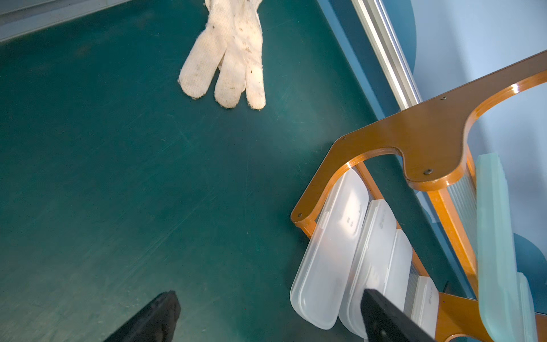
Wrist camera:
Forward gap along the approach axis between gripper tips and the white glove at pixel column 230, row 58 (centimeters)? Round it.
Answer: 20 centimeters
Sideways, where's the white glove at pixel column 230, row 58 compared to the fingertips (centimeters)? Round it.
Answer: 5 centimeters to the left
